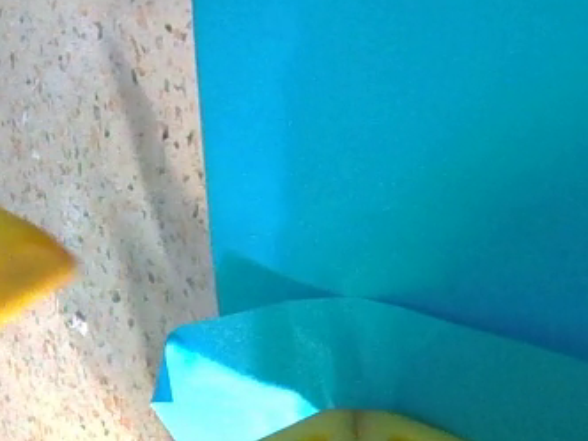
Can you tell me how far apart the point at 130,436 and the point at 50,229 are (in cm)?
5.9

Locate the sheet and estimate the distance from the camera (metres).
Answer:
[542,23], 0.066 metres

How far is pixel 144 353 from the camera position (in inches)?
6.13

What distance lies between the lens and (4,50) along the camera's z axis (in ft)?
0.647

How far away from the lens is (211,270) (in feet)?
0.414

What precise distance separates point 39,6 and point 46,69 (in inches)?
0.60

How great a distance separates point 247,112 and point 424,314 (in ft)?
0.138

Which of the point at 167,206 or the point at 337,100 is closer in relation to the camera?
the point at 337,100

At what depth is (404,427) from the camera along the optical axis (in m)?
0.084

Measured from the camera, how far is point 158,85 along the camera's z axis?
0.130 metres

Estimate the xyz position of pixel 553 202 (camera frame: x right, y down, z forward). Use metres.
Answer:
(0.026, -0.002, 0.069)

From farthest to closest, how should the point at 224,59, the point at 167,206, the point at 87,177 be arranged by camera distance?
1. the point at 87,177
2. the point at 167,206
3. the point at 224,59

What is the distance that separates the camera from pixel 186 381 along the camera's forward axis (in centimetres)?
11.3

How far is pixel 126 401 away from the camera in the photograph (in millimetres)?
169

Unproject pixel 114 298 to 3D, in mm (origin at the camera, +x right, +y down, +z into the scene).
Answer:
(-41, 18, 163)

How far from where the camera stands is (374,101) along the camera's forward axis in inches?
3.35

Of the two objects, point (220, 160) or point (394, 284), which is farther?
point (220, 160)

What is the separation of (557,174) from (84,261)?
133 mm
